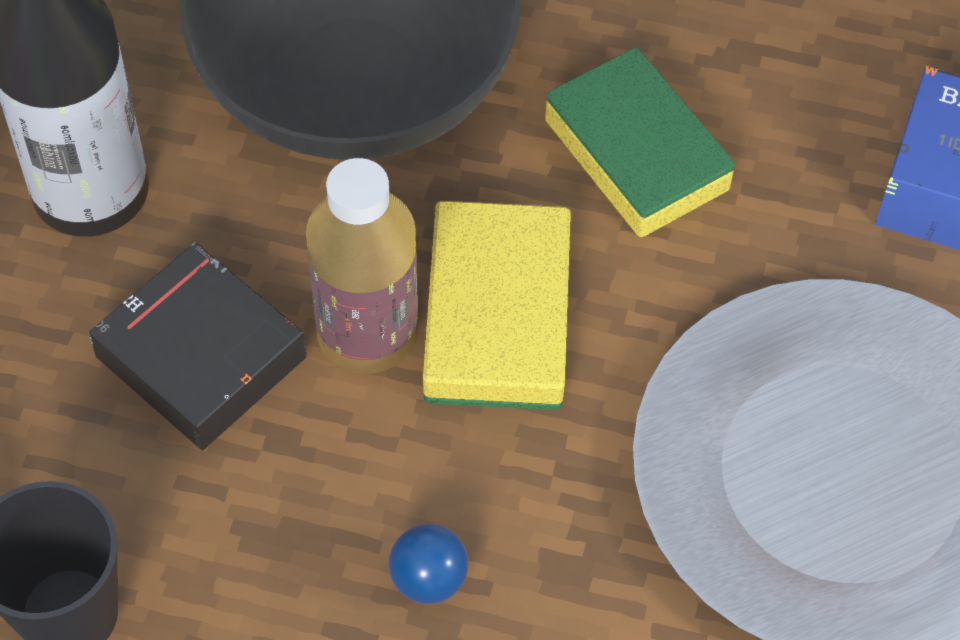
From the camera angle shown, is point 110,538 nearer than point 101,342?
Yes

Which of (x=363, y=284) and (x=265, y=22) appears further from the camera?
(x=265, y=22)

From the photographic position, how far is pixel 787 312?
1104 mm

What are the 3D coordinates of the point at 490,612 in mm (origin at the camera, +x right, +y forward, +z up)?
(5, 1028, -147)

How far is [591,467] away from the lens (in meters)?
1.070

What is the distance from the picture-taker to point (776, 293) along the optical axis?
110.8 centimetres

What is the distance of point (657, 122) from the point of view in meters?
1.150

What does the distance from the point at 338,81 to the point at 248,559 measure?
0.989 feet

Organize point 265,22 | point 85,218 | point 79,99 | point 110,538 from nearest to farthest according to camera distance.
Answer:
point 110,538 → point 79,99 → point 85,218 → point 265,22

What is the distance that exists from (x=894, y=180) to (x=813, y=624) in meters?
0.252

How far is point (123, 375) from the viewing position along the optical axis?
3.551ft

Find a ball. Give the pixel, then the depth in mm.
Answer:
[428,563], 1000 mm

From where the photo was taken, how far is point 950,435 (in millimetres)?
1078

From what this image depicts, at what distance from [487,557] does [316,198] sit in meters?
0.239

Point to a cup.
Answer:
[57,563]

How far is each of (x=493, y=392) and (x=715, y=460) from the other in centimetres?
12.1

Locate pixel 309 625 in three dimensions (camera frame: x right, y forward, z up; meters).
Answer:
(-0.085, 1.023, -0.153)

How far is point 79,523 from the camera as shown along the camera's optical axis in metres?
0.994

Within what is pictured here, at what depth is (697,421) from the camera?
107.3 centimetres
